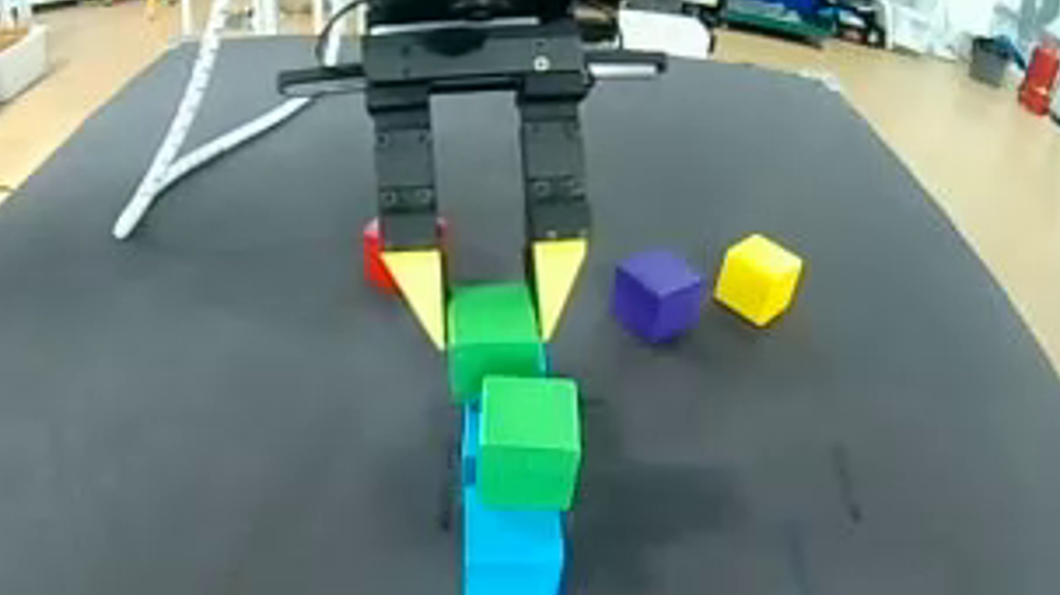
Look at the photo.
1. The green cube at (x=530, y=414) width? Report lengths in inches. Use a full sentence.
The width across the green cube at (x=530, y=414) works out to 1.1 in.
2. Compare the depth of the blue cube at (x=512, y=547) and the purple cube at (x=652, y=292); which is closer to the camera? Use a full sentence.
Between the purple cube at (x=652, y=292) and the blue cube at (x=512, y=547), the nearer to the camera turns out to be the blue cube.
3. Which has the larger depth value, the green cube at (x=530, y=414) or the yellow cube at (x=764, y=274)? Use a full sentence.
Comparing the green cube at (x=530, y=414) with the yellow cube at (x=764, y=274), the object at greater depth is the yellow cube.
4. The purple cube at (x=652, y=292) — how wide is it in reality? Report lengths in inches. Use a full sentence.
Edge to edge, the purple cube at (x=652, y=292) spans 1.7 in.
5. How much does the green cube at (x=530, y=414) measure along its longest side? Report lengths in inches. Use a full sentence.
At full length, the green cube at (x=530, y=414) measures close to 1.6 in.
